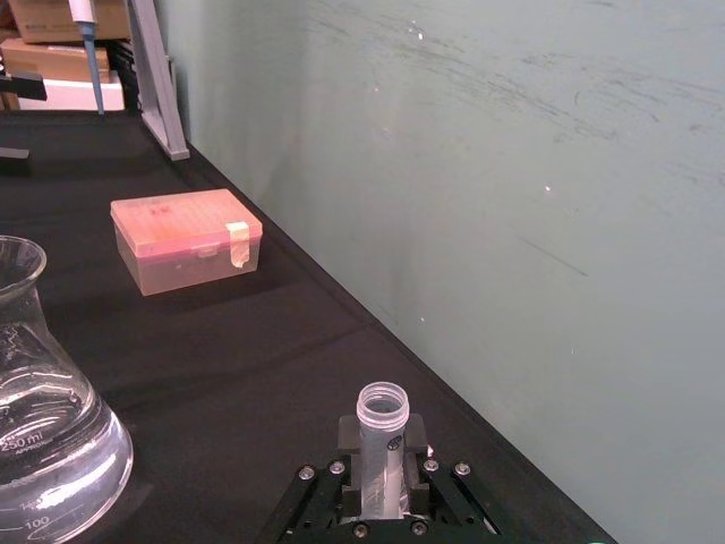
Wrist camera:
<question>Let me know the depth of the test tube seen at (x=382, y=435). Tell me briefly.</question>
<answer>146 millimetres.</answer>
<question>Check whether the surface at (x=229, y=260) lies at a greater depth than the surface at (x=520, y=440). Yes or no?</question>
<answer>No</answer>
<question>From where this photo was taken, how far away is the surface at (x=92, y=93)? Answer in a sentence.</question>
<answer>The surface at (x=92, y=93) sits about 1497 millimetres away.</answer>
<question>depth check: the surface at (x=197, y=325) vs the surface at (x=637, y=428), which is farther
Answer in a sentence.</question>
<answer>The more distant is the surface at (x=637, y=428).</answer>
